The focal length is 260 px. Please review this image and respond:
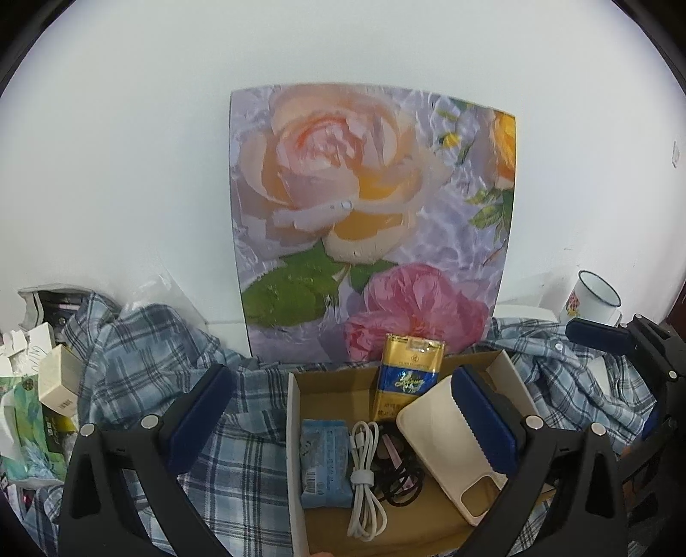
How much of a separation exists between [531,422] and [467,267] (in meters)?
0.224

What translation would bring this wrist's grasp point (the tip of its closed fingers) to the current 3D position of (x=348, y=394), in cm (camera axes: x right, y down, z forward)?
(0.6, 7.0, 11.8)

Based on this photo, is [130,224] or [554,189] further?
[554,189]

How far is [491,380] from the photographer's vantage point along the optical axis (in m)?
0.268

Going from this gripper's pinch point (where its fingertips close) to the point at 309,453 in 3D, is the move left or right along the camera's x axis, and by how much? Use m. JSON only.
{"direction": "left", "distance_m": 0.027}

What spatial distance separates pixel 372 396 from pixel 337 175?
0.708 feet

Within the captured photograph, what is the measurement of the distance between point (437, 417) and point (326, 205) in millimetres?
213

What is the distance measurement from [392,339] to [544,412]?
226mm

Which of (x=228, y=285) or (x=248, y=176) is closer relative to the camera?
(x=248, y=176)

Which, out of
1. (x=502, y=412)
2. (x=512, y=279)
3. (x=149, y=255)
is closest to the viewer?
(x=502, y=412)

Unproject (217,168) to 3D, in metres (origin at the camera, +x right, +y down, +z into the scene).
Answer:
(-0.129, -0.123, 0.227)

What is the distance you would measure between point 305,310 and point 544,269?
418 mm

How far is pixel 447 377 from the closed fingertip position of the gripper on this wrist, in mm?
133

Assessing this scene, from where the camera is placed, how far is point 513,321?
32.1 centimetres

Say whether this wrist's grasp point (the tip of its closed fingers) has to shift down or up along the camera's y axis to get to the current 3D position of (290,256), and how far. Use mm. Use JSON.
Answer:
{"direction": "up", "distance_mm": 66}

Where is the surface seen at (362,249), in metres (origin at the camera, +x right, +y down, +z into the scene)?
(0.018, -0.038, 0.249)

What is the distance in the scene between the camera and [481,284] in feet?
0.898

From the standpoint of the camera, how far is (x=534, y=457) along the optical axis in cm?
4.8

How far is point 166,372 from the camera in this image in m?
0.222

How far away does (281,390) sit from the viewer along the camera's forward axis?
0.245 metres

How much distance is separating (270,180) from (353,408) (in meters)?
0.232

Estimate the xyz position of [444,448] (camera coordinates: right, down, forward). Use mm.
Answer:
(88, 139, 187)

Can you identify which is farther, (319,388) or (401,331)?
(401,331)

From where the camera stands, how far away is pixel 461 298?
0.913ft

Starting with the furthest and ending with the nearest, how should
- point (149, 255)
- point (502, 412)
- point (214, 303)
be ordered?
point (214, 303), point (149, 255), point (502, 412)

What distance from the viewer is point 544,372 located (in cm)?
24.8

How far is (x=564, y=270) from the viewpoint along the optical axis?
382 mm
